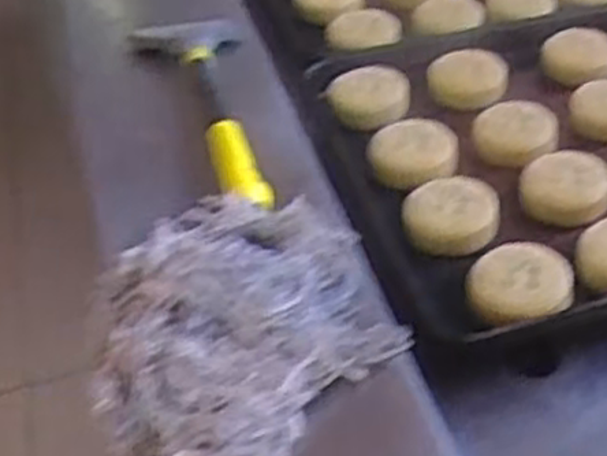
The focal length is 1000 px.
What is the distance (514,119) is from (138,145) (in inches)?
12.59

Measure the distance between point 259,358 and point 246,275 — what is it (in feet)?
0.181

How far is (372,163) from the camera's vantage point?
2.782ft

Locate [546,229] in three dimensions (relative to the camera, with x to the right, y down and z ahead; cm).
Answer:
(18.9, 0.2, 76.5)

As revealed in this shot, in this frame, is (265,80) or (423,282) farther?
(265,80)

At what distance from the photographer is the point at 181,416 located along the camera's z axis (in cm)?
58.2

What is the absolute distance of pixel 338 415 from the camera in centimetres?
62.7

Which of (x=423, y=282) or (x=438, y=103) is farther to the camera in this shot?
(x=438, y=103)

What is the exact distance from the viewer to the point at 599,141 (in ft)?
2.780

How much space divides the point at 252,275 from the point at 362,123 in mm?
310

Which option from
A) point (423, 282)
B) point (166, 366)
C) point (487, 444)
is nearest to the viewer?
point (166, 366)

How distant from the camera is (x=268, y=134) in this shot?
2.775 feet

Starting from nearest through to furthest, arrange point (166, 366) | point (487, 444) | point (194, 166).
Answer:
point (166, 366) < point (487, 444) < point (194, 166)

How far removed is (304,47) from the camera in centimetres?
98.6

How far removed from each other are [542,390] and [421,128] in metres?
0.257

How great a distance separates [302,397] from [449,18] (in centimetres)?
53.5

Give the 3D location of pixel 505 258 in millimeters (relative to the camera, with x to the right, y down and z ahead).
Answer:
(146, 22, 718)

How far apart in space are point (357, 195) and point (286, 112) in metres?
0.113

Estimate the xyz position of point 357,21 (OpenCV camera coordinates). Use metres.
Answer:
(0.056, -0.218, 1.043)

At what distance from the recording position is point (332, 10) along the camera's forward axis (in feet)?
3.525

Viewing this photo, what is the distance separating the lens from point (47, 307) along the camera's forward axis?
74.22 inches

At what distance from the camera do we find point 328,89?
94.1 centimetres
